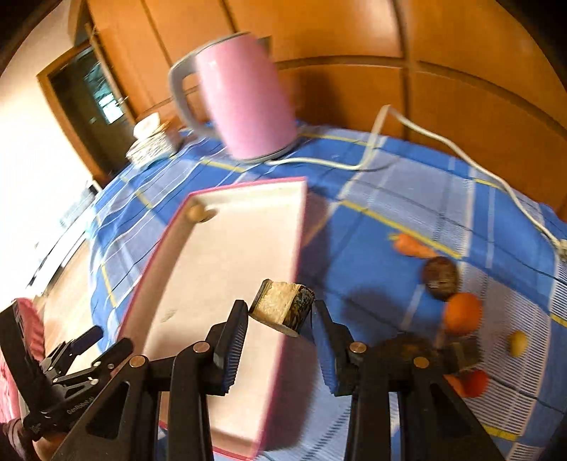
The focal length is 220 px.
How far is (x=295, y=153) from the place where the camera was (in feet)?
1.198

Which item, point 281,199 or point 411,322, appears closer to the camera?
point 411,322

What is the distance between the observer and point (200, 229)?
299mm

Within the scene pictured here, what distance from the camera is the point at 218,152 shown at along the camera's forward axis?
463 mm

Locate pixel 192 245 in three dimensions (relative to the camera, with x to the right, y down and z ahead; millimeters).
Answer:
(-117, -1, 282)

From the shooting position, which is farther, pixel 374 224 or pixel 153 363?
pixel 374 224

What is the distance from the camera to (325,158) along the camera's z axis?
1.091ft

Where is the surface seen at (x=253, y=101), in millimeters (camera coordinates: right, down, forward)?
(-41, -231, 291)

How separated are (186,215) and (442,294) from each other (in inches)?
13.35

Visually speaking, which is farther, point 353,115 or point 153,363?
point 353,115

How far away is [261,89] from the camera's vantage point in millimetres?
280

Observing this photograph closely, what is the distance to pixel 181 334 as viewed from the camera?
20.2cm

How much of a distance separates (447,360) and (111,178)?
3083 mm

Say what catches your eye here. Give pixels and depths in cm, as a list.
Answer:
- carrot (413, 246): 19.2 cm

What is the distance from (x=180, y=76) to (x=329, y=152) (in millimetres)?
303

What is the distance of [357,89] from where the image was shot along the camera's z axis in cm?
32.0

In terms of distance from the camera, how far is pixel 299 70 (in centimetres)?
35.2

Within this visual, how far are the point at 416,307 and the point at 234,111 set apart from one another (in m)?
0.366
